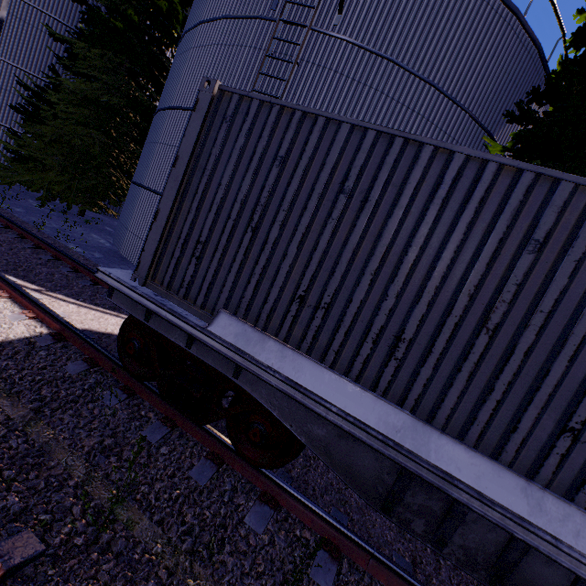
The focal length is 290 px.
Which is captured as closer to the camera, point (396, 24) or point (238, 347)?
point (238, 347)

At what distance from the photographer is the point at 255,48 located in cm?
914

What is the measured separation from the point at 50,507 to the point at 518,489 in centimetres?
384

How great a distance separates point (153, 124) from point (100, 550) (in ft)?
47.3

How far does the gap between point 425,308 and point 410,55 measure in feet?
30.9

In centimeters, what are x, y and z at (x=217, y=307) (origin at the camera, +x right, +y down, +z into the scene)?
(-89, 17, 345)

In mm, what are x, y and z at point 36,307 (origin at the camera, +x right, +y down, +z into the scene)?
(-4249, 235, 4848)

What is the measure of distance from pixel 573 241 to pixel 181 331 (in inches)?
152

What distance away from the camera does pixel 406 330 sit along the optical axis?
275cm

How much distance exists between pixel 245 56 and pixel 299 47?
1.99 m

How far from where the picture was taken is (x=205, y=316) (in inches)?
137

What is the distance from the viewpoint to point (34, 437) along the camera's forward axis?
9.94 ft

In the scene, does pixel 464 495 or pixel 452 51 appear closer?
pixel 464 495

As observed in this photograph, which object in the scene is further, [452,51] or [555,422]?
[452,51]

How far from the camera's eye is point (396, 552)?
131 inches

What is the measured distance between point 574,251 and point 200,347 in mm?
3641

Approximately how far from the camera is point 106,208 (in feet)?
52.8

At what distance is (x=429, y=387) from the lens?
2.71m

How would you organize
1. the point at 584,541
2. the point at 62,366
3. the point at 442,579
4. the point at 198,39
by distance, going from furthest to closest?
the point at 198,39
the point at 62,366
the point at 442,579
the point at 584,541

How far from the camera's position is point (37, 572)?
2.01m

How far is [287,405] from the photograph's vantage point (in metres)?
3.06

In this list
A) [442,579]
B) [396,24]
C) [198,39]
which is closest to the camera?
[442,579]

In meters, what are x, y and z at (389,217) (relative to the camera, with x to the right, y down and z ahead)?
(0.93, -0.73, 2.82)
